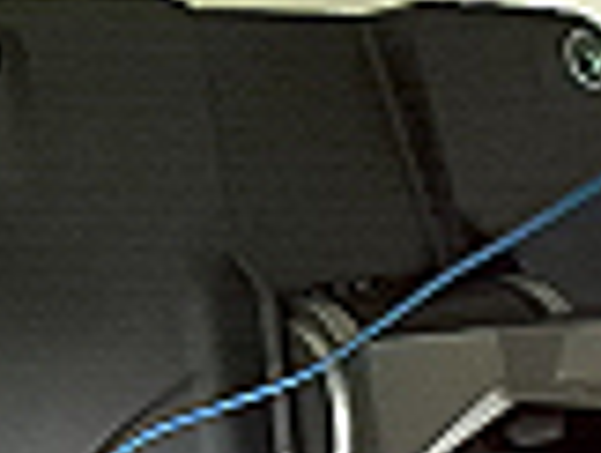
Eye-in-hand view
Question: Estimate the camera's range to the surface at column 597, row 77.
Answer: I'd estimate 64.5 cm.

Question: how far is the surface at column 55, row 345 from the surface at column 448, row 181 in real life
Answer: About 32.4 cm apart.

Question: the depth at the surface at column 411, row 55?
Answer: Approximately 57.5 cm.

Question: Given 70 cm, is the surface at column 285, row 427 nearer the camera than that? Yes or no?
Answer: yes

Question: depth of the surface at column 478, row 412
Answer: Looks like 31.9 cm.

Question: Quick one: the surface at column 174, row 211 or the surface at column 448, row 181, which is farther out from the camera?
Answer: The surface at column 448, row 181 lies farther out.

Question: Between the surface at column 597, row 77 and the surface at column 478, row 412, how far is it?
Answer: It's about 43.0 cm.

Question: Say how far the surface at column 285, row 427 is from the surface at column 411, row 55.
Answer: Straight line: 33.0 cm.

